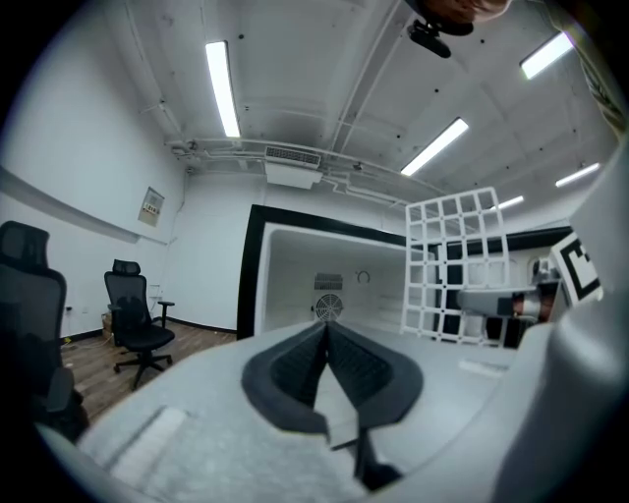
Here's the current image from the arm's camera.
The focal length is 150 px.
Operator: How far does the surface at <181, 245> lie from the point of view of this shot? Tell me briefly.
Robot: About 225.4cm.
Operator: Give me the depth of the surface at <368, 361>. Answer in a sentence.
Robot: I'd estimate 6.4cm.
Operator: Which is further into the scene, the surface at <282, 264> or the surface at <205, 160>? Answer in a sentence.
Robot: The surface at <205, 160> is more distant.
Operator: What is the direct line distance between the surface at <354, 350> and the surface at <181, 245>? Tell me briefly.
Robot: Looks like 343.6cm.
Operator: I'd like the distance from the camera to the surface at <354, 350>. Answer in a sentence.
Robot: It's about 7.5cm away.
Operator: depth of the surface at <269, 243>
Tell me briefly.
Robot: Close to 18.6cm.
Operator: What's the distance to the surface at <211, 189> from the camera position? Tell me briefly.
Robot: About 252.3cm.
